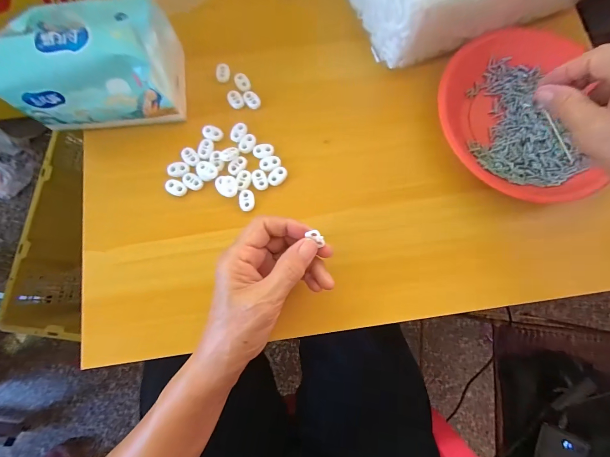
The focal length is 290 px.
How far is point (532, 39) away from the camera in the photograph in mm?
342

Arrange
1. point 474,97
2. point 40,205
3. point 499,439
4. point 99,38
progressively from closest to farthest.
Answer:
point 99,38 → point 474,97 → point 499,439 → point 40,205

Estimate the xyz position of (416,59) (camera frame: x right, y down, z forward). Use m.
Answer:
(0.123, -0.187, 0.316)

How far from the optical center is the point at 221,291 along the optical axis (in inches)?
8.71

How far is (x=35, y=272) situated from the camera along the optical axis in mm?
590

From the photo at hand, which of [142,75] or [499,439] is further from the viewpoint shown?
[499,439]

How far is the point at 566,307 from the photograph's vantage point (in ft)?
2.602

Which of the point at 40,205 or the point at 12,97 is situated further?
the point at 40,205

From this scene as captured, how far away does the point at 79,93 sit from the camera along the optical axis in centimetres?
26.3

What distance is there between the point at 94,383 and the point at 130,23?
2.812 ft

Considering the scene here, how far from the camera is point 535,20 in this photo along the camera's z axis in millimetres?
334

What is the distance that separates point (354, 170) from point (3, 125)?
0.983 m

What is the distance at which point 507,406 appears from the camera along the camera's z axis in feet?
1.448

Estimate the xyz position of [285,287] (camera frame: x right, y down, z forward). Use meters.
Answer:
(-0.015, 0.045, 0.219)

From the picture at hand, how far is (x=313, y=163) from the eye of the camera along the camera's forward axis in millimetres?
310

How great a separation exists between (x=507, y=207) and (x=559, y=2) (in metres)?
0.249

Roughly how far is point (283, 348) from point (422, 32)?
740mm

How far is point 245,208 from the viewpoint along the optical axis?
0.964 feet

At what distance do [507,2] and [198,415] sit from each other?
18.50 inches

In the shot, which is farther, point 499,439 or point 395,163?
point 499,439

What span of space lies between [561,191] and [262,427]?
0.453 metres

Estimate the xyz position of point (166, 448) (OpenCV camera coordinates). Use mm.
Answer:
(-107, 169, 220)

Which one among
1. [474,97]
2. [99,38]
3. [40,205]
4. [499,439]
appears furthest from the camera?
[40,205]
